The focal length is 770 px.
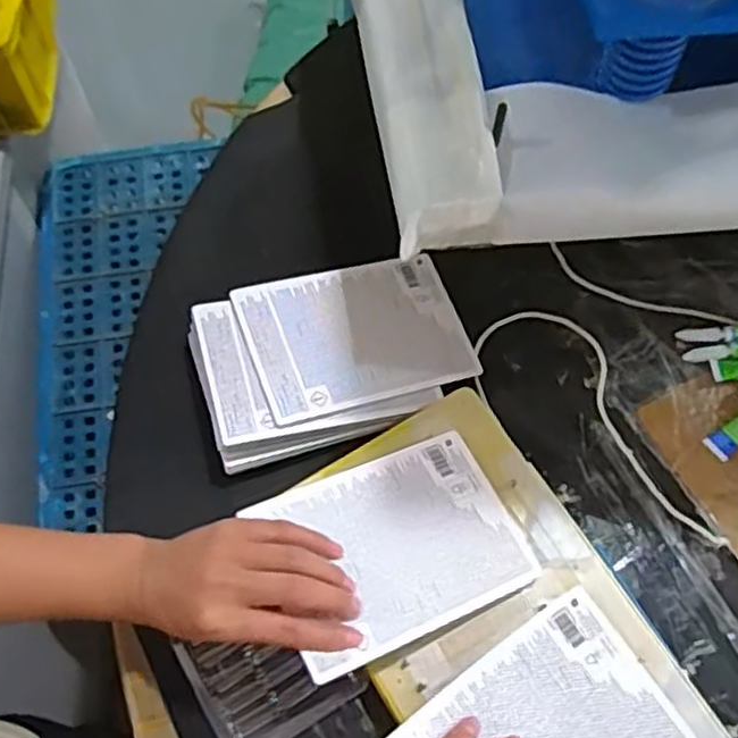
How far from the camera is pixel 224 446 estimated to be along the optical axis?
0.529m

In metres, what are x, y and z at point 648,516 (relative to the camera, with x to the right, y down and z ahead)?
(0.204, 0.108, 0.562)

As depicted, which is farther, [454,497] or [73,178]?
[73,178]

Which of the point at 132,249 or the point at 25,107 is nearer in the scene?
the point at 25,107

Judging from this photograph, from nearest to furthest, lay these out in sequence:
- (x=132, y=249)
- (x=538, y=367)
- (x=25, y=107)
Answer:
(x=538, y=367) < (x=25, y=107) < (x=132, y=249)

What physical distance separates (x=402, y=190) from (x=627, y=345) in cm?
24.2

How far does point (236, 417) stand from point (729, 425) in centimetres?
36.5

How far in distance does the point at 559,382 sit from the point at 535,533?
0.439 ft

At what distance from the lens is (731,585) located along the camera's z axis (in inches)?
21.47

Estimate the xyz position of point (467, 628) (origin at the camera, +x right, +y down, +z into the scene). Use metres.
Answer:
(0.064, 0.169, 0.494)

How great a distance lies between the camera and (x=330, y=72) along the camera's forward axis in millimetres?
691

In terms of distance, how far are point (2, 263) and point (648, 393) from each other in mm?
758

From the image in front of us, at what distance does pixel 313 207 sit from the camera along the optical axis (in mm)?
644

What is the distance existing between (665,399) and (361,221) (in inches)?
10.88

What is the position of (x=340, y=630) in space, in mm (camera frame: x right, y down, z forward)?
(-17, 151, 435)

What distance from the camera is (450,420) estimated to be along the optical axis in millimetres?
548

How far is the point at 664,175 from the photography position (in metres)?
0.485

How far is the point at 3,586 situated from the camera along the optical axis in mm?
413

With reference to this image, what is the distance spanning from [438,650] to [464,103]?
13.66 inches

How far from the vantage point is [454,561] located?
48.8cm

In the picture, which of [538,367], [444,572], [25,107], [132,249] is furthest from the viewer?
[132,249]

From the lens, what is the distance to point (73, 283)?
1005 mm

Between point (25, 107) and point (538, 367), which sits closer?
point (538, 367)
